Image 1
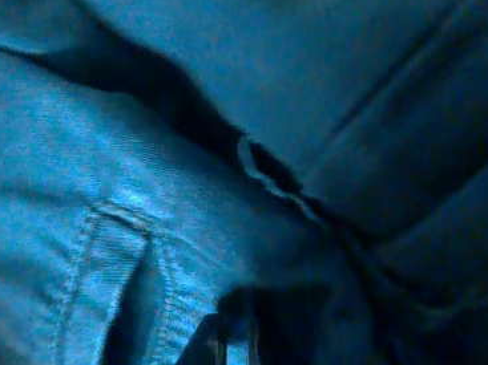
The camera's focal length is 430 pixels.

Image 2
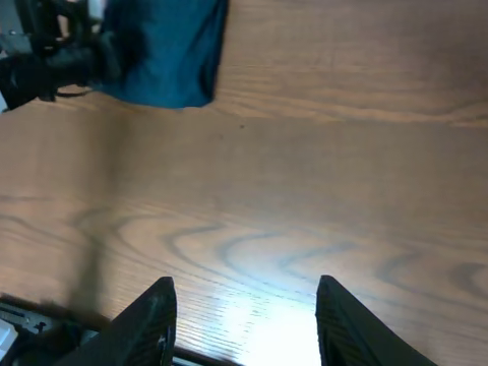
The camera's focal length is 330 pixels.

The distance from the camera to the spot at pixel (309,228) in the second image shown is 49cm.
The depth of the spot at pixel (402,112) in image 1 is 9cm.
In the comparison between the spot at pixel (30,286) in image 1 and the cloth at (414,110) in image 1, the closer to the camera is the cloth at (414,110) in image 1.
